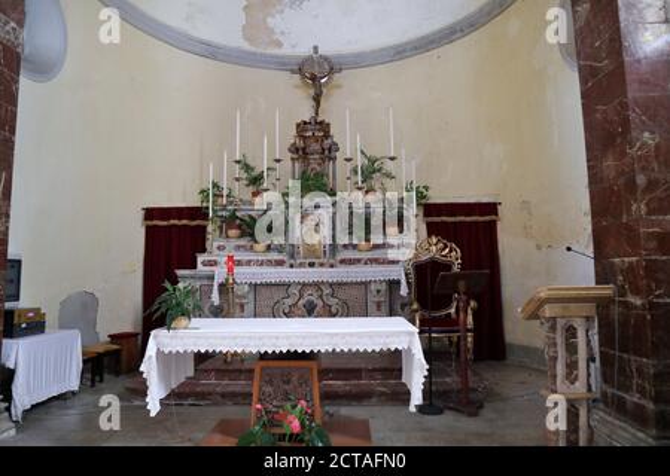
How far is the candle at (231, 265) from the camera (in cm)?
538.3
